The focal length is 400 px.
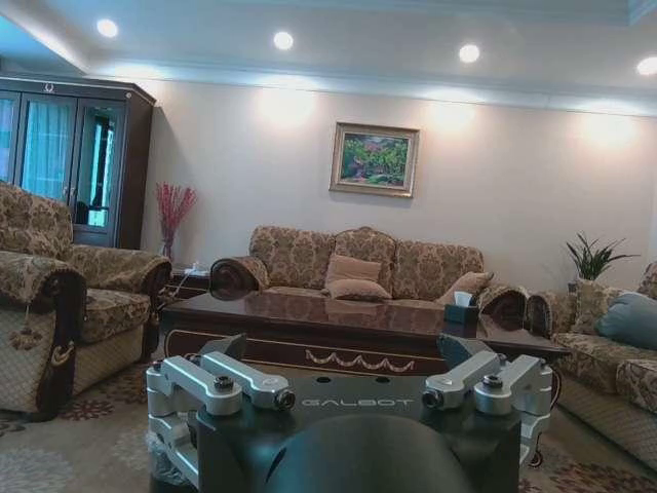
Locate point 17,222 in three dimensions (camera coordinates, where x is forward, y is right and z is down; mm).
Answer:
(2115, -1622, -144)

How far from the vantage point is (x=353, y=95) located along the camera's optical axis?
3842 mm

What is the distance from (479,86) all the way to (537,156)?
0.852m

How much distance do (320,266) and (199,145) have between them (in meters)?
1.711

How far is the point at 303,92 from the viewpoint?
152.26 inches

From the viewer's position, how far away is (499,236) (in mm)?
3757

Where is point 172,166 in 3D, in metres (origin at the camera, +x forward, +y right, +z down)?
(3.930, -1.473, -0.810)

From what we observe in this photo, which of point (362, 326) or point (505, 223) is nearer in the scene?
point (362, 326)

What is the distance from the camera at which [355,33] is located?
321.0 cm

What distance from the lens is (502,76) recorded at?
3644 mm

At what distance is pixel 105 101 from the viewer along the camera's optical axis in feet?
11.592

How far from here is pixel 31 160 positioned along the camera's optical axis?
143.65 inches

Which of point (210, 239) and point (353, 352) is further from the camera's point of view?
point (210, 239)

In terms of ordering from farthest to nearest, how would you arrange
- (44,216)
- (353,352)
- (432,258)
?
(432,258) → (44,216) → (353,352)

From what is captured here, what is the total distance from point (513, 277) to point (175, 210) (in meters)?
3.251

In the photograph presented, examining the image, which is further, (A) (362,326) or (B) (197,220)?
(B) (197,220)

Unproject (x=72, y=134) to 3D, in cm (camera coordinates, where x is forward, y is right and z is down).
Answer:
(356.5, -224.5, -103.3)

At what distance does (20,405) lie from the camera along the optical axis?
5.201ft

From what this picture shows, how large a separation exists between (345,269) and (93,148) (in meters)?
2.524

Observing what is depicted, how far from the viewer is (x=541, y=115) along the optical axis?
374.5cm

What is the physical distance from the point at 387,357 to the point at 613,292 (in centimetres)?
165.5

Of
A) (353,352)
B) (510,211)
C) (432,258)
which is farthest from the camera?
(510,211)

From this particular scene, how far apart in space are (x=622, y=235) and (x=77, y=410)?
4.407 m
